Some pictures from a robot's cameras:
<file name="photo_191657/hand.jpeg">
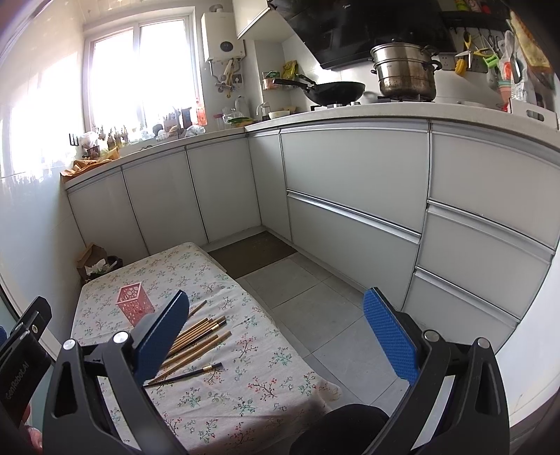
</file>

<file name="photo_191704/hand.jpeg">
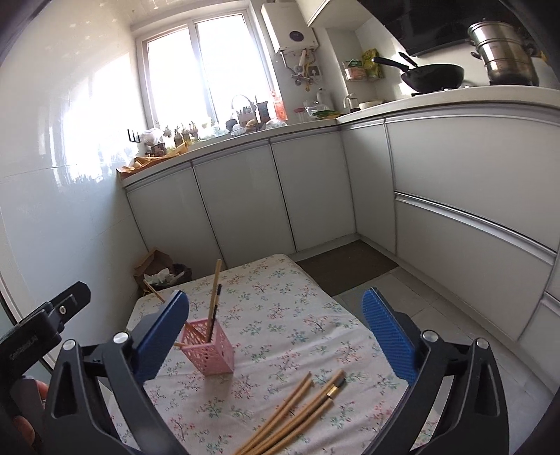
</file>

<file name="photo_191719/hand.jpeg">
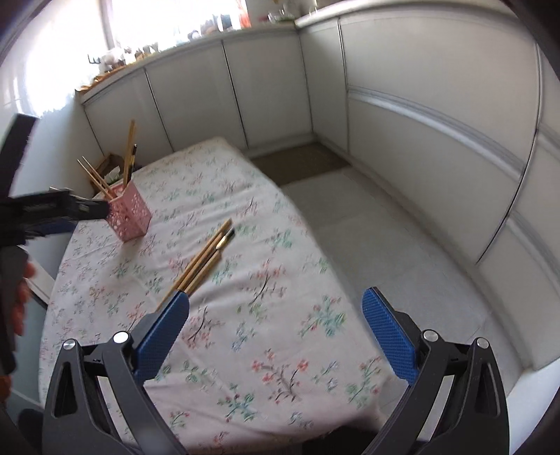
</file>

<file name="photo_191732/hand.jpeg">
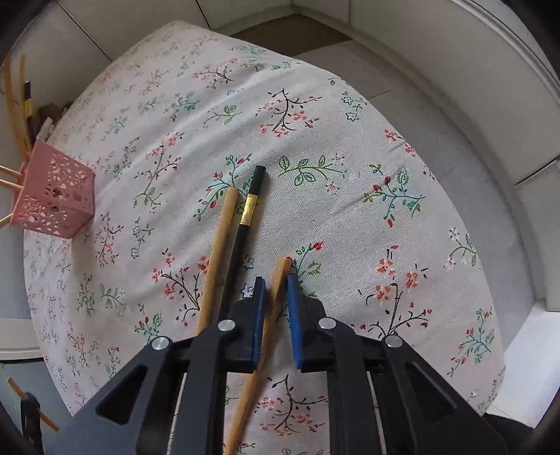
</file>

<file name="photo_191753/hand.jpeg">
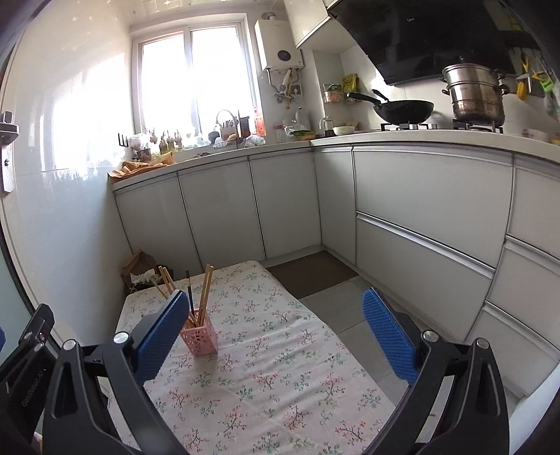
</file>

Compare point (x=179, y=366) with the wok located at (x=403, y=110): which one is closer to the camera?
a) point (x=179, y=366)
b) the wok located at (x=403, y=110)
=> a) point (x=179, y=366)
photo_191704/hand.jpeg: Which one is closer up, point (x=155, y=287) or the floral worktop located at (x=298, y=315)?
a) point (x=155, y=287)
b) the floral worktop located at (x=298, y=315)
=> b) the floral worktop located at (x=298, y=315)
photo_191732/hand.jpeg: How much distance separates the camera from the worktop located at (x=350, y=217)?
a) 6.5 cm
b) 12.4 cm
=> b) 12.4 cm
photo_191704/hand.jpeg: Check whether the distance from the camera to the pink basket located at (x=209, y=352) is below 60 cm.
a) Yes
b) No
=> a) Yes
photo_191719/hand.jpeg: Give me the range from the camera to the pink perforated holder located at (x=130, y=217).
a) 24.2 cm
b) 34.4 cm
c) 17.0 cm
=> b) 34.4 cm
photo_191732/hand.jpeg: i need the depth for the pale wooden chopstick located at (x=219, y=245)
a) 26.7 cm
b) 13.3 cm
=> b) 13.3 cm
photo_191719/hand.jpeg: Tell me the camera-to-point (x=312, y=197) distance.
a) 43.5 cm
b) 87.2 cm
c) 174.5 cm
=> b) 87.2 cm
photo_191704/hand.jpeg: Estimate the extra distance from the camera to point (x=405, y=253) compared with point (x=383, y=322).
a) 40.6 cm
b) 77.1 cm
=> b) 77.1 cm
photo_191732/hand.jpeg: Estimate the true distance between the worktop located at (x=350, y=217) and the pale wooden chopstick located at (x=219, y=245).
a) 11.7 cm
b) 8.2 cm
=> b) 8.2 cm
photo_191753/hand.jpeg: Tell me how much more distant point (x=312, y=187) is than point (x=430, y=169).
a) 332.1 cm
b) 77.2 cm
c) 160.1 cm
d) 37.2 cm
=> b) 77.2 cm
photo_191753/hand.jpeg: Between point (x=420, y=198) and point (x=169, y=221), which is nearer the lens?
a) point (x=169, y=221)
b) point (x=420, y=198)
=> b) point (x=420, y=198)
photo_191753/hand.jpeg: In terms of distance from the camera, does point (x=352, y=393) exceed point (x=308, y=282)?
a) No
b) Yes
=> a) No
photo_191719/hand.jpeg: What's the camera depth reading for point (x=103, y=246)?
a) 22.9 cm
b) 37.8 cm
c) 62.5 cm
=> b) 37.8 cm
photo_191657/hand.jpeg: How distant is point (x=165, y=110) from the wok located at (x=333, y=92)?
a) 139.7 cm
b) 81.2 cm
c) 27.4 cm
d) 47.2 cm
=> a) 139.7 cm
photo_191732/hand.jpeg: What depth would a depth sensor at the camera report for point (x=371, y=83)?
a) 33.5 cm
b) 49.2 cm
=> b) 49.2 cm
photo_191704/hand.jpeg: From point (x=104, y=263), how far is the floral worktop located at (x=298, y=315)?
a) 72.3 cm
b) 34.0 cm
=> a) 72.3 cm
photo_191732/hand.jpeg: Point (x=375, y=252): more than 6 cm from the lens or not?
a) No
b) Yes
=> b) Yes
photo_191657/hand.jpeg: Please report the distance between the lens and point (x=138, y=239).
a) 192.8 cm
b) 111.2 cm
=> b) 111.2 cm
